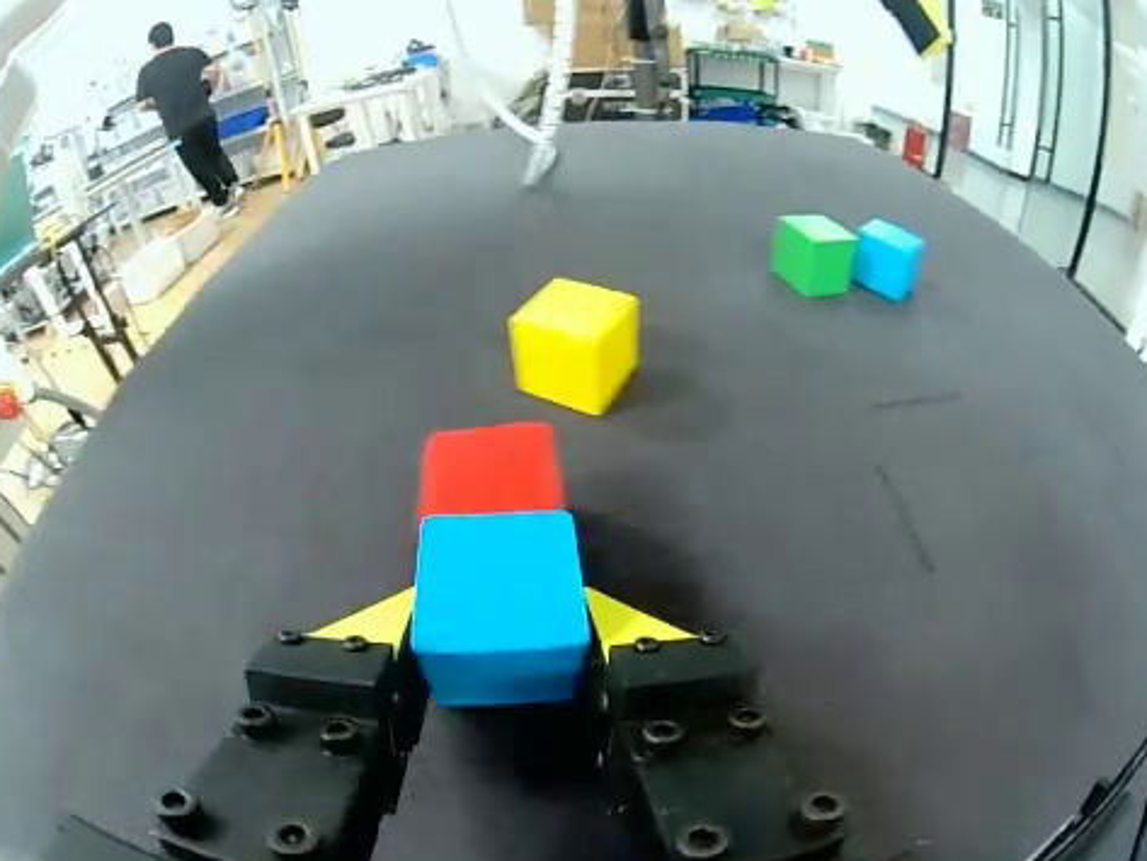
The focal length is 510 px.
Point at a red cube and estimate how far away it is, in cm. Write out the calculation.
Pixel: (493, 466)
Edge pixels: (420, 473), (561, 465)
Size in pixels = √((561 − 420)² + (473 − 465)²) = 141 px
Physical size ≈ 3.0 cm
Distance = focal length × physical size / size in pixels = 510 × 3.0 / 141 = 10.9 cm
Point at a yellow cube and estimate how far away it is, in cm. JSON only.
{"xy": [575, 343], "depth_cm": 15.0}
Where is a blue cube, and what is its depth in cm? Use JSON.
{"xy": [498, 605], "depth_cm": 8.2}
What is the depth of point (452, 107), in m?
3.486
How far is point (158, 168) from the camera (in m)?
3.451
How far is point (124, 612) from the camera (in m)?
0.118
